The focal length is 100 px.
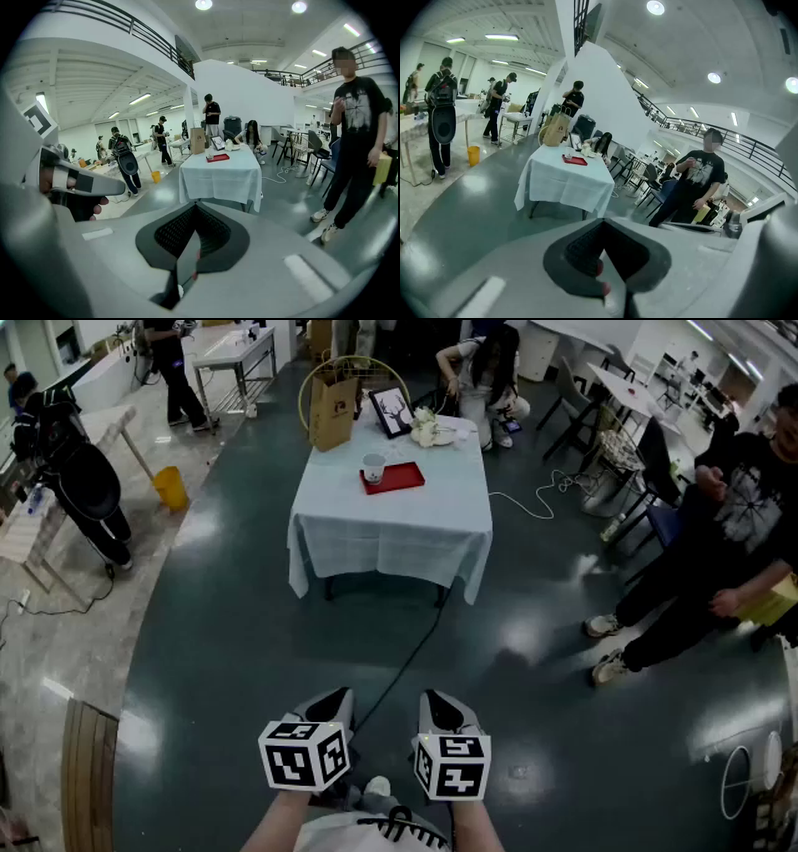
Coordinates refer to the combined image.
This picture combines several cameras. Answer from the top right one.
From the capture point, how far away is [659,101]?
167.45 inches

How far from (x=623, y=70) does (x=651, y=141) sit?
3623mm

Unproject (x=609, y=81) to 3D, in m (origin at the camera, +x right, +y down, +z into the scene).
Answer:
(0.360, -2.707, 3.242)

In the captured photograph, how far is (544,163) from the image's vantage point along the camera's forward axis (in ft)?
1.988

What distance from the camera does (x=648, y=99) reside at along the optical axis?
15.020ft

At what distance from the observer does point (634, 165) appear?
251.1 cm

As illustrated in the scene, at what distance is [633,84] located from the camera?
14.081 ft

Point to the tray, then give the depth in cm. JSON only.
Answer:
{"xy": [574, 159], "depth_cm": 84.1}

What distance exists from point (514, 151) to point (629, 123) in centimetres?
371.1

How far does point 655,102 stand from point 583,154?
16.984 feet

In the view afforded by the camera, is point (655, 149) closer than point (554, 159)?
No

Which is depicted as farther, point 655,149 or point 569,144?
point 655,149

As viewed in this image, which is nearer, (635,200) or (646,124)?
(635,200)

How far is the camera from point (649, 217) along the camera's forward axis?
1687 mm

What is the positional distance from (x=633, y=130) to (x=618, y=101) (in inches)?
48.66

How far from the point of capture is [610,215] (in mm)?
1347

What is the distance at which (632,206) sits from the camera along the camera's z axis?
1780mm

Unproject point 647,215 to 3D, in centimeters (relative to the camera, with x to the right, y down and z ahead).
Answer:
(94.3, 107.5, 173.5)
